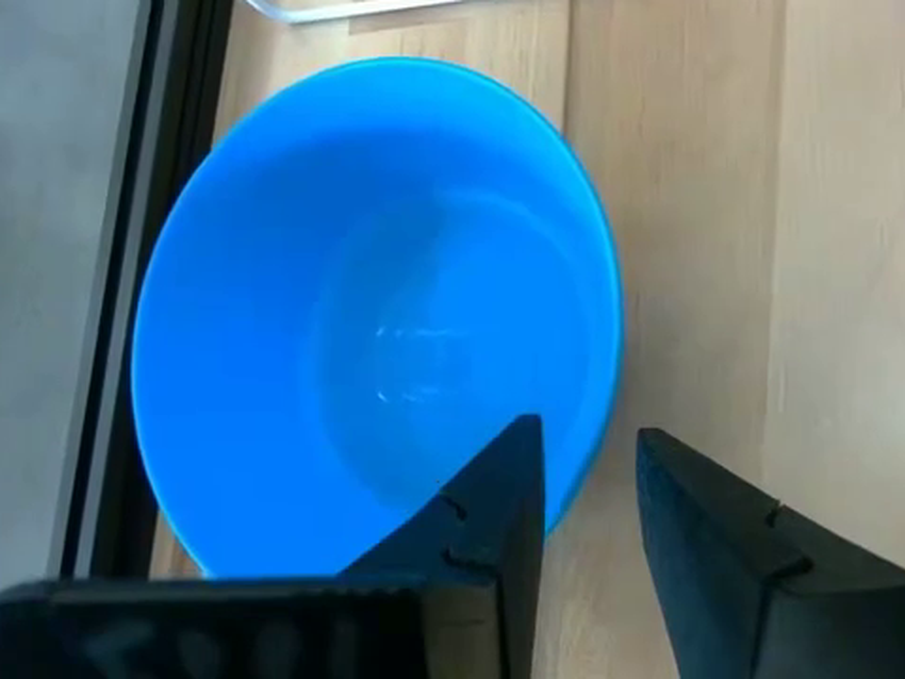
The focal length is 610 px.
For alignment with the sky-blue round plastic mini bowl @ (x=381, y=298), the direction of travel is left.
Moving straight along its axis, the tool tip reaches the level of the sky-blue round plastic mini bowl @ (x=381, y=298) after 0.073 m.
